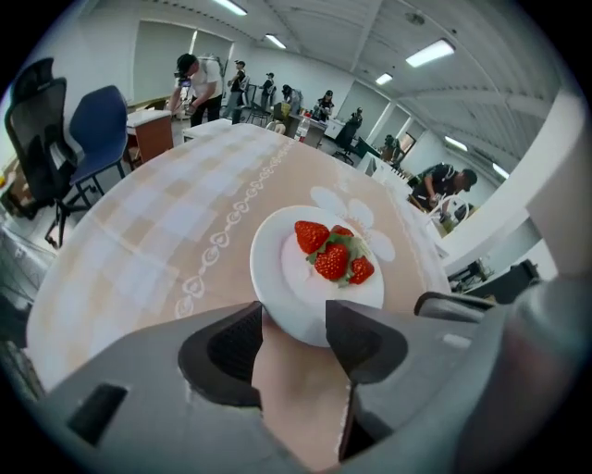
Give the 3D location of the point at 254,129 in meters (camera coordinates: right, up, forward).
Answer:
(-0.115, 0.293, 0.329)

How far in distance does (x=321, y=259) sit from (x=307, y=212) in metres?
0.075

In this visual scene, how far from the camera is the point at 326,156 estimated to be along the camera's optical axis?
0.356 metres

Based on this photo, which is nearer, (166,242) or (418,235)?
(166,242)

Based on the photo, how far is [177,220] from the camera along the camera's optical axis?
0.402ft

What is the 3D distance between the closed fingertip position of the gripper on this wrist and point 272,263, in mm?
43

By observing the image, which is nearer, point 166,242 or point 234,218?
point 166,242

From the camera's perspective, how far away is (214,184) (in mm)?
169

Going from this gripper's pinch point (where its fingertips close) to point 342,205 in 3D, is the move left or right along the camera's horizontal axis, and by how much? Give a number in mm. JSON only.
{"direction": "right", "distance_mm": 74}

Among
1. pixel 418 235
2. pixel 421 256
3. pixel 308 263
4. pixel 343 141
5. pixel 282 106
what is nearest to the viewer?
pixel 308 263

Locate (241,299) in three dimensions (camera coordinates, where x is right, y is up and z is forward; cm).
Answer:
(-4.5, -5.5, 10.6)

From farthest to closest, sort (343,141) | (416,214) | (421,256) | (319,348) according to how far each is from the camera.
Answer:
(343,141) → (416,214) → (421,256) → (319,348)

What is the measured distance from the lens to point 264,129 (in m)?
0.348

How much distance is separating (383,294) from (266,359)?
14.3cm

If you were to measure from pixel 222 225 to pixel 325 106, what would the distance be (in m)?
3.989

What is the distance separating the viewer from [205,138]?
0.757 ft

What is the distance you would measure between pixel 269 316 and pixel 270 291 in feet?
0.067

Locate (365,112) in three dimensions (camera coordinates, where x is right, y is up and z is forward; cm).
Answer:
(249.6, 433.5, 373.1)

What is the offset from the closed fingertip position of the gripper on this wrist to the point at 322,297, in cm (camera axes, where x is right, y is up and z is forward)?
(1.8, -1.0, 2.0)

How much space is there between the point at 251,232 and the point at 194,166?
0.153 metres

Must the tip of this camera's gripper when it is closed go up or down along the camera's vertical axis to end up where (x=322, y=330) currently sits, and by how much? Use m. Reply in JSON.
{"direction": "down", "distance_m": 0.039}

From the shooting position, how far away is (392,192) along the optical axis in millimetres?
385

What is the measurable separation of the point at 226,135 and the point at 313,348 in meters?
0.403

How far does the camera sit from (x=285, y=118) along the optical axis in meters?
2.902

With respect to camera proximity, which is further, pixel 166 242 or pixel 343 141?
pixel 343 141

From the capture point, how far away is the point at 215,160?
200mm

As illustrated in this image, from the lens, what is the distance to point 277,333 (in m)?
0.099
